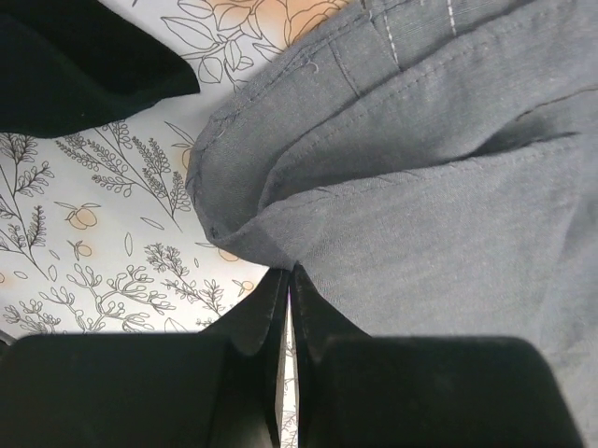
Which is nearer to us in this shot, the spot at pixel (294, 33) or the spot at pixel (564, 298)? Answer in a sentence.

Between the spot at pixel (564, 298) and the spot at pixel (294, 33), the nearer to the camera turns out to be the spot at pixel (294, 33).

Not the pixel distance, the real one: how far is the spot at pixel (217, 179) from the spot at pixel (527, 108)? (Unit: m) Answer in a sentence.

distance from the spot at pixel (217, 179) to the spot at pixel (527, 108) is roughly 0.123m

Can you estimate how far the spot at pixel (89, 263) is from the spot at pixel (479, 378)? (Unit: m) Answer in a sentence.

distance from the spot at pixel (479, 378) to the spot at pixel (89, 263) is roughly 0.188m

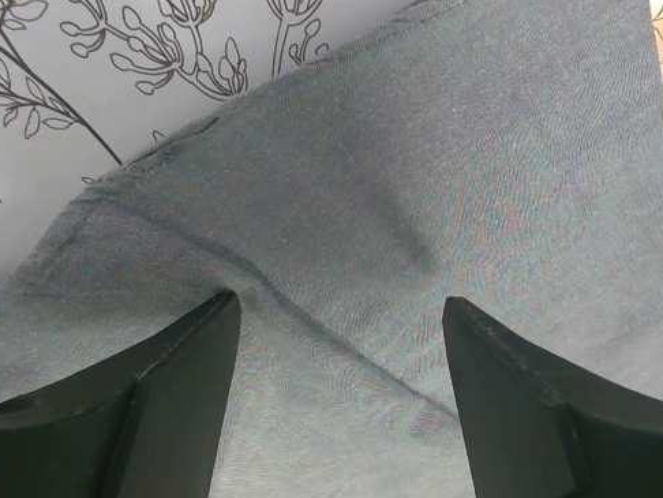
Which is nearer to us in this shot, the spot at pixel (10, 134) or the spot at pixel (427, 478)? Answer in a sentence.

Between the spot at pixel (427, 478) and the spot at pixel (10, 134), the nearer to the camera turns out to be the spot at pixel (10, 134).

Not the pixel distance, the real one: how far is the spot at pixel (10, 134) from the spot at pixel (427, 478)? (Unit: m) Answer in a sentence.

distance from the spot at pixel (10, 134) to the spot at pixel (427, 478) is roughly 0.192m

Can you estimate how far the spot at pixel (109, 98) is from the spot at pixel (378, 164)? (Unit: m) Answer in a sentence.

distance from the spot at pixel (378, 164) to the spot at pixel (109, 98) is roughly 0.063m

